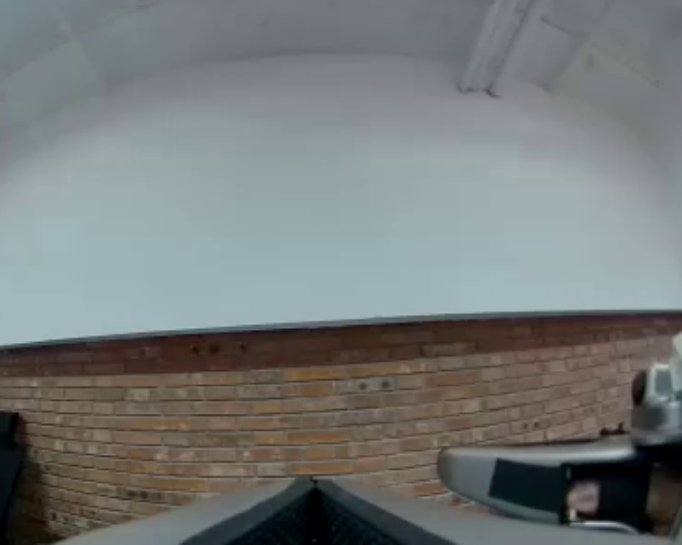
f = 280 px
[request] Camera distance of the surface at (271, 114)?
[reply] The camera is 131.6 centimetres from the surface at (271, 114).
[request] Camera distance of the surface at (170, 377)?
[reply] The camera is 92.6 centimetres from the surface at (170, 377).
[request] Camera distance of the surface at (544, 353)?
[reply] The camera is 111.2 centimetres from the surface at (544, 353).
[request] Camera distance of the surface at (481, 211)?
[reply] The camera is 118.3 centimetres from the surface at (481, 211).
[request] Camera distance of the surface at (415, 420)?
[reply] The camera is 94.4 centimetres from the surface at (415, 420).
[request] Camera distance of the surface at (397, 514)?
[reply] The camera is 6.3 centimetres from the surface at (397, 514).
